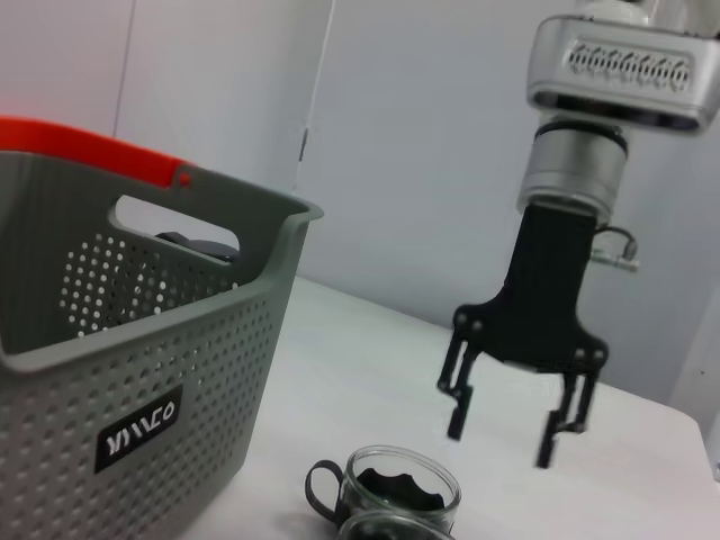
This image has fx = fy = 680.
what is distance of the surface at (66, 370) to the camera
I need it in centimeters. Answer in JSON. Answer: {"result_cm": 25.9}
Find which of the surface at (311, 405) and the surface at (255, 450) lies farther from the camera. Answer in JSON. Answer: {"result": "surface at (311, 405)"}
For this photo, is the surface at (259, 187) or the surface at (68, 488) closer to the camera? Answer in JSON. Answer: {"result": "surface at (68, 488)"}
